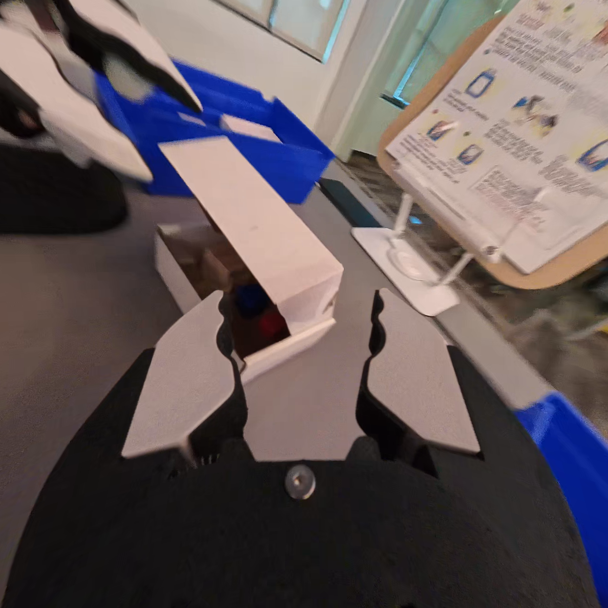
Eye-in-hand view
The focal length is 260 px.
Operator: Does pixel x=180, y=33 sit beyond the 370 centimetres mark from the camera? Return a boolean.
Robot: False
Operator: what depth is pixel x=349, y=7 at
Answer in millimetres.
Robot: Roughly 2532 millimetres
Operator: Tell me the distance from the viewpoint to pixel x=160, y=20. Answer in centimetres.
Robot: Roughly 193 centimetres
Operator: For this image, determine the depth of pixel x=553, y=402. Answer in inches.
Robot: Roughly 10 inches
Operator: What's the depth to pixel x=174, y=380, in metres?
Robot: Roughly 0.08 metres
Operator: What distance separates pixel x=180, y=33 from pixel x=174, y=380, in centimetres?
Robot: Roughly 308 centimetres
